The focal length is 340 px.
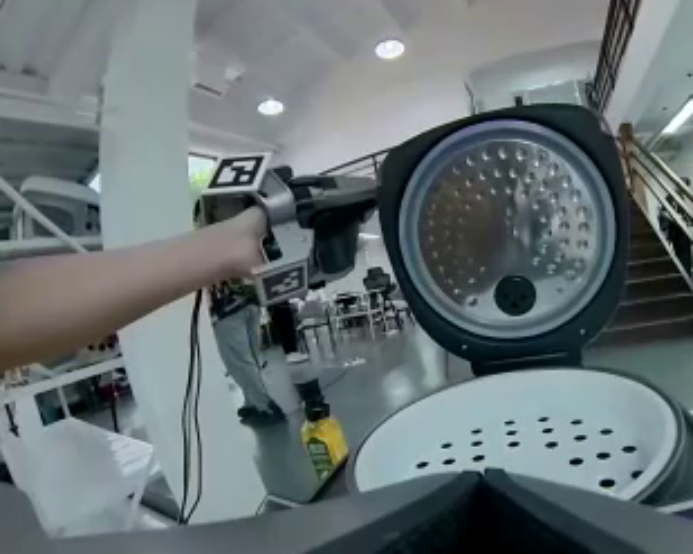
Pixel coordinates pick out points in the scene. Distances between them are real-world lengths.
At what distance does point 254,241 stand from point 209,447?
1.094 m

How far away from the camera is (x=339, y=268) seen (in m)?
0.399

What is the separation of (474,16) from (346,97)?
10.823 feet

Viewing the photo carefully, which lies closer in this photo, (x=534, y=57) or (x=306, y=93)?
(x=534, y=57)

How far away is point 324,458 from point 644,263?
3.249m

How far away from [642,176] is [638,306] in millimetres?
1930

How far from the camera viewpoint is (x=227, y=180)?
1.192ft

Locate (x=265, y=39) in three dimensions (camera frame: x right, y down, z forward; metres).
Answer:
(-1.865, -4.527, 6.332)

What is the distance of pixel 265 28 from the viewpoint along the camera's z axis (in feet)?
19.836

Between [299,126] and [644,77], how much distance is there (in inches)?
301.60

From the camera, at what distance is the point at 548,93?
6.383 metres

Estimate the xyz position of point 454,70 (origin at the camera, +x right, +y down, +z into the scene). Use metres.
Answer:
(1.916, -4.378, 6.364)

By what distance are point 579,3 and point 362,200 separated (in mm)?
7996

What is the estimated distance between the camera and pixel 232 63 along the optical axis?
6.764m

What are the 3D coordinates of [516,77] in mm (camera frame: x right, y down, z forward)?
(3329, -4523, 6242)

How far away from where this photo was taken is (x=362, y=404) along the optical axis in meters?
2.593

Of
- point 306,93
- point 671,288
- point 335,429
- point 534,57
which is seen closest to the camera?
point 335,429

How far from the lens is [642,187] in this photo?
2.885 metres

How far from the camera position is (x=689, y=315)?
5.318ft

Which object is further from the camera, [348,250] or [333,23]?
[333,23]

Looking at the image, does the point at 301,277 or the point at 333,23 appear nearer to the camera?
the point at 301,277

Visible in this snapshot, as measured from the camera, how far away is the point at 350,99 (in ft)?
25.188

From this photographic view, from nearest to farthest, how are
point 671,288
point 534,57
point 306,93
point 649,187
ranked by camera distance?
point 671,288 < point 649,187 < point 534,57 < point 306,93
